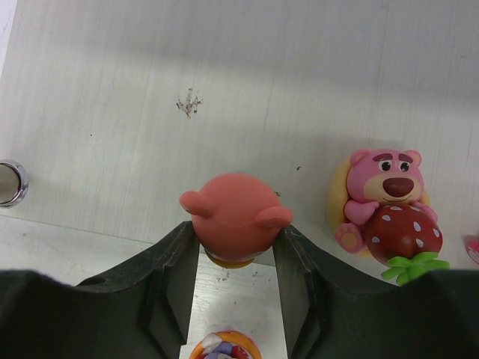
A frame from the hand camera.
Prompt: If a divider were set up midway between the pink bear at (385, 202) and the round pink toy at (236, 213), which compartment would the round pink toy at (236, 213) end up in, from the camera's view: right or left?
Response: left

Prompt: For an observer opposite the camera and looking at it, does the round pink toy at (236, 213) appear to the left of the pink bear at (385, 202)?
Response: no

